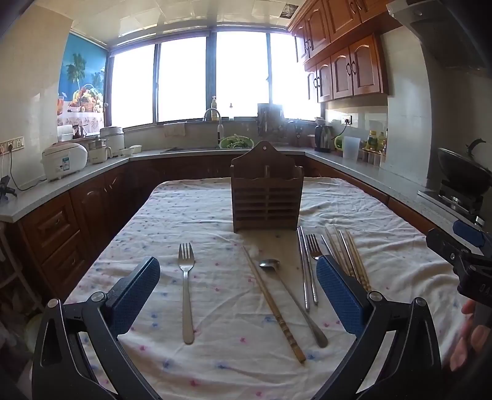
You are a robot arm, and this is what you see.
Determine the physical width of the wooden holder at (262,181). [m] Something like 0.143 m.
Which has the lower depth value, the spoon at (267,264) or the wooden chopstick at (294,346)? The nearer one is the wooden chopstick.
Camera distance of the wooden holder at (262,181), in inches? The wooden holder at (262,181) sits about 14.3 in away.
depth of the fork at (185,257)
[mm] The depth is 312 mm.
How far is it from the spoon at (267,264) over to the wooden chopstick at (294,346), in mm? Straight line: 151 mm.
